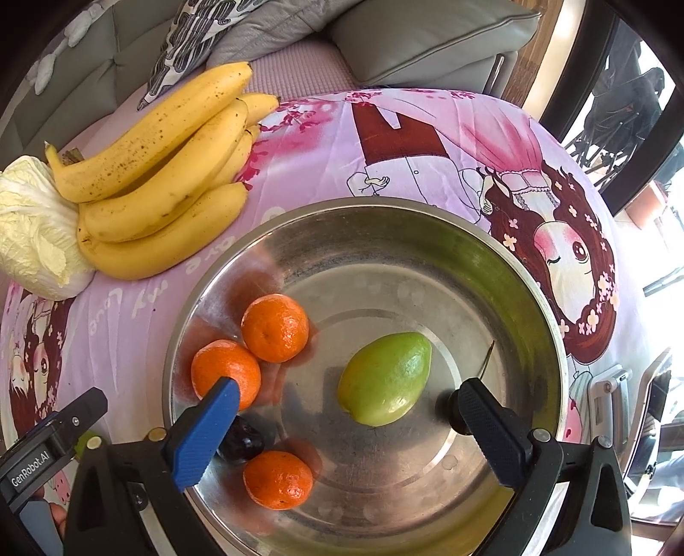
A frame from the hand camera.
Q1. Taking depth into account, what's the distance between the surface at (527, 114) and the surface at (359, 221)? Report lengths in inches. Roughly is fine. Write numbers in words.
A1. Fourteen inches

Q2. Between the surface at (417, 351) and the surface at (434, 240), which is nearer the lens?
A2. The surface at (417, 351)

Q3. Give me the depth of the surface at (358, 303). Report lengths in inches. Roughly is fine. Write numbers in words.
A3. Six inches

